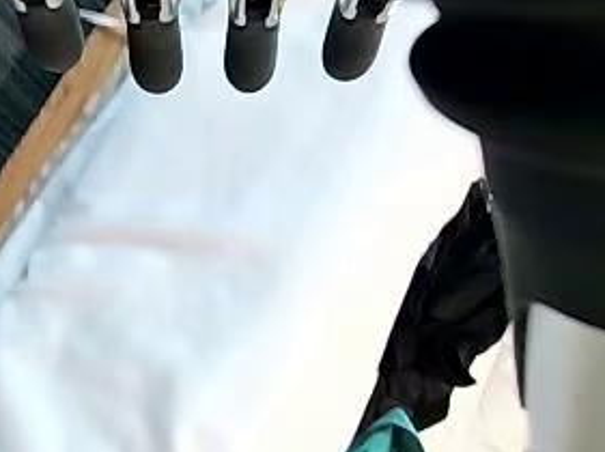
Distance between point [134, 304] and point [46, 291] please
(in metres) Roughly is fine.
0.07
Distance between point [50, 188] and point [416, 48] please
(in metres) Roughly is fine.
0.51
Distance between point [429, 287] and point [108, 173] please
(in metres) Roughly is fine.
0.31
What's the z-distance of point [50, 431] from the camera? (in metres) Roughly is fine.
0.42
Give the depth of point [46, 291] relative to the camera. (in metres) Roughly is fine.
0.46
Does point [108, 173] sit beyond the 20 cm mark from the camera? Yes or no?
Yes
